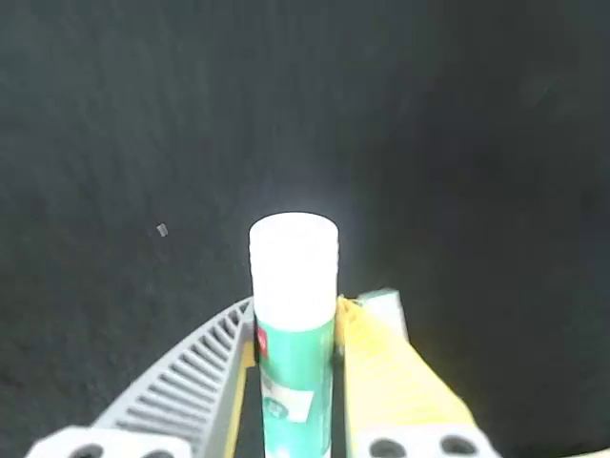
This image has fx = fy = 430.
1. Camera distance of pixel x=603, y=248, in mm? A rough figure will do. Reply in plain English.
Roughly 237 millimetres.
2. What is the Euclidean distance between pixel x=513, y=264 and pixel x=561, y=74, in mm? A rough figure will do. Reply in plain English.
About 104 millimetres, straight-line.
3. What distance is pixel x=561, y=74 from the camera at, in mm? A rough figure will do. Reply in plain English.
I'd say 232 millimetres.
